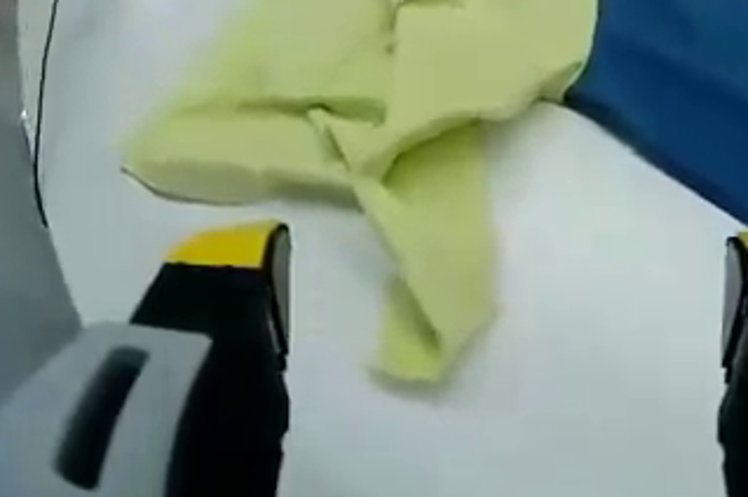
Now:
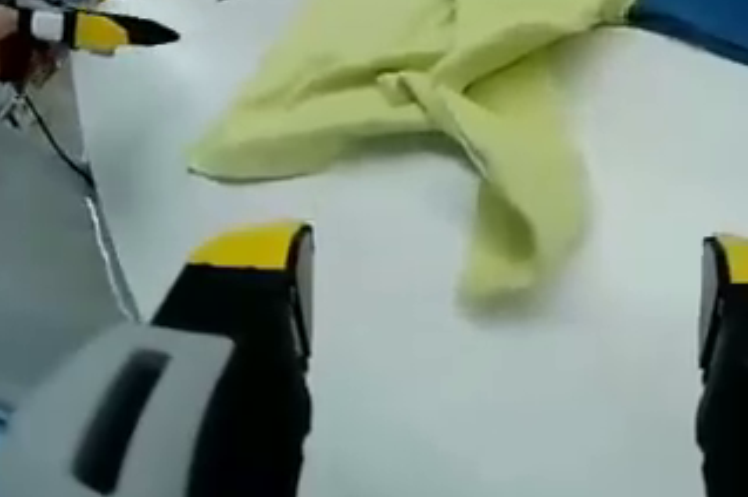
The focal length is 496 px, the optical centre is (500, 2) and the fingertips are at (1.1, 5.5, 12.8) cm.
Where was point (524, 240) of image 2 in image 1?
[431, 338]
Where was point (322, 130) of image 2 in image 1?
[249, 164]
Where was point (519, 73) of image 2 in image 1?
[446, 149]
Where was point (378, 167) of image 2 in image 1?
[304, 216]
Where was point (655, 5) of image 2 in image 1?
[596, 89]
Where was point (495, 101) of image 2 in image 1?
[419, 178]
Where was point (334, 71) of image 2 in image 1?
[266, 96]
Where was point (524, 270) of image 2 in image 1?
[432, 363]
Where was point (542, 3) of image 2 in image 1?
[482, 66]
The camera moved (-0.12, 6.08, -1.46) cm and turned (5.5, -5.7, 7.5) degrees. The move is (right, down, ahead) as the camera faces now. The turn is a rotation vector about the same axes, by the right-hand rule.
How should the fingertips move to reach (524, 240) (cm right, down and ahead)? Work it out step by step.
Same point in image 1: (431, 338)
Lens distortion: too large to triangulate
Depth by eye ≈ 16.6 cm
Right of the camera ≈ 0.9 cm
Down from the camera ≈ 8.7 cm
From the fingertips = (right, down, depth) - fingertips = (0.9, 8.7, 16.6) - (1.1, 5.5, 12.8) = (-0.2, 3.2, 3.8) cm
Would closing now pinch that exact spot? no
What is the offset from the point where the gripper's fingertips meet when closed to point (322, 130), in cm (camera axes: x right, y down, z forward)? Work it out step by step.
Same point in image 1: (249, 164)
Lens distortion: too large to triangulate
Depth by eye ≈ 26.6 cm
Right of the camera ≈ -10.2 cm
Down from the camera ≈ 7.4 cm
From the fingertips = (right, down, depth) - fingertips = (-10.2, 7.4, 26.6) - (1.1, 5.5, 12.8) = (-11.3, 1.9, 13.8) cm
Would closing now pinch that exact spot? no
